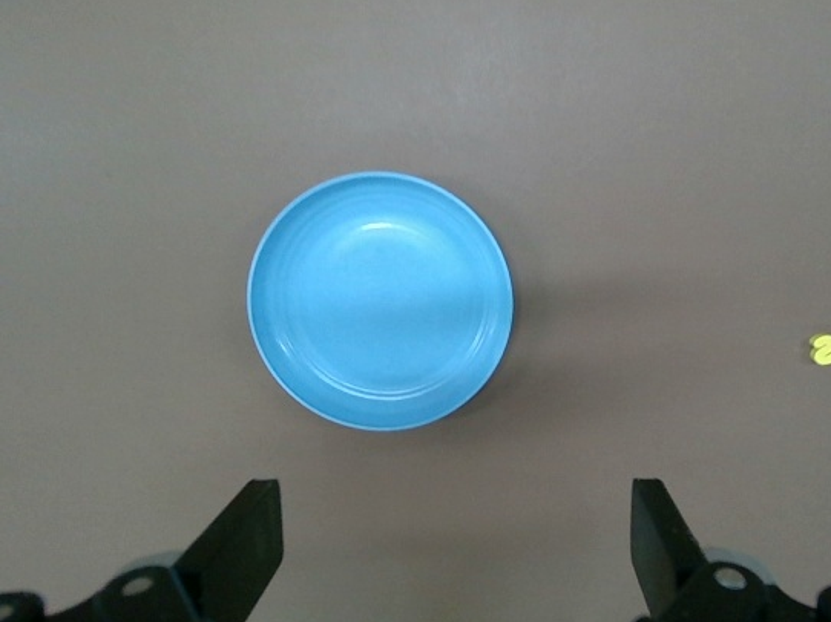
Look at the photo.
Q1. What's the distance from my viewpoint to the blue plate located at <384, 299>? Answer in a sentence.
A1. The blue plate located at <384, 299> is at a depth of 46.2 cm.

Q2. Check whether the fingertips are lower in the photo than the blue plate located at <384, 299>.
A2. Yes.

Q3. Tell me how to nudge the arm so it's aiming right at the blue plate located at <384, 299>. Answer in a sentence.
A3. Lining up the fingers on the blue plate located at <384, 299> means moving them 7.7 cm to the left and 1.1 cm up.

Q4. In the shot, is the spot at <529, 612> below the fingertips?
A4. Yes.

